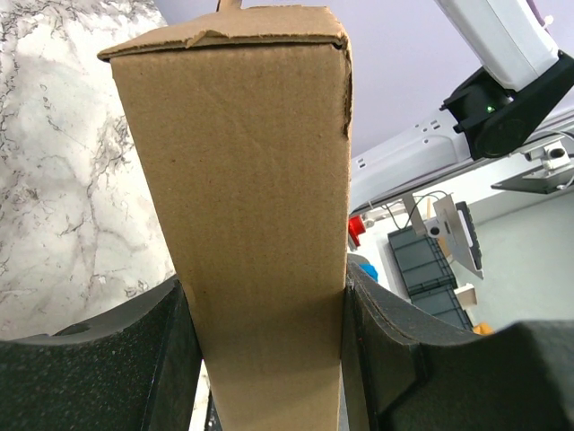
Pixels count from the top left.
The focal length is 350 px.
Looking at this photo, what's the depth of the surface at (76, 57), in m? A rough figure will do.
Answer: I'd estimate 0.34 m.
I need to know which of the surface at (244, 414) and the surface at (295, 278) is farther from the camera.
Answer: The surface at (244, 414), by depth.
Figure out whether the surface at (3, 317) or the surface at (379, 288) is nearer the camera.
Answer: The surface at (379, 288) sits closer.
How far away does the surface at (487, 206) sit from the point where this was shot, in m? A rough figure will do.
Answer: 2.84 m, roughly.
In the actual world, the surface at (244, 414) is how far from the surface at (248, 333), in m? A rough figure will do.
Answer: The distance is about 0.04 m.
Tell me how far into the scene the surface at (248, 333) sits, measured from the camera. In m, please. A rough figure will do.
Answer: The surface at (248, 333) sits about 0.12 m away.
